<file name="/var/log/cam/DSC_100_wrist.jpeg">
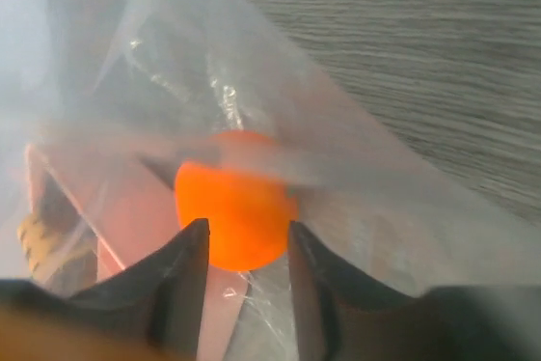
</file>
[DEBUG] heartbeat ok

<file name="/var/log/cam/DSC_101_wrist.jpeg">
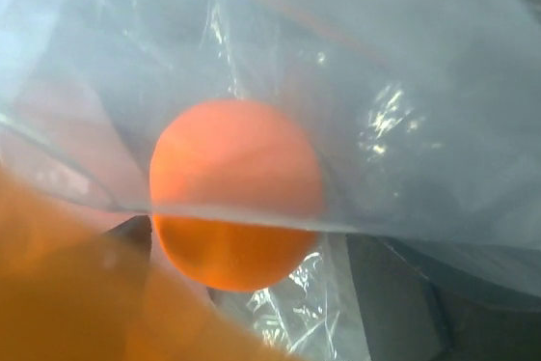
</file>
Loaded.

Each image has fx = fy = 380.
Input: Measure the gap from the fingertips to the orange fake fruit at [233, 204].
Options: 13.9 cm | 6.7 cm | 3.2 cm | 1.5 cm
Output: 3.2 cm
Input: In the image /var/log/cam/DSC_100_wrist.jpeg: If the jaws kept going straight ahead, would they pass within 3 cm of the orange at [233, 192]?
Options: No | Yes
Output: Yes
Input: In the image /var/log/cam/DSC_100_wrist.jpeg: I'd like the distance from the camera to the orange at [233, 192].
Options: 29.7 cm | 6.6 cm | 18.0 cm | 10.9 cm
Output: 18.0 cm
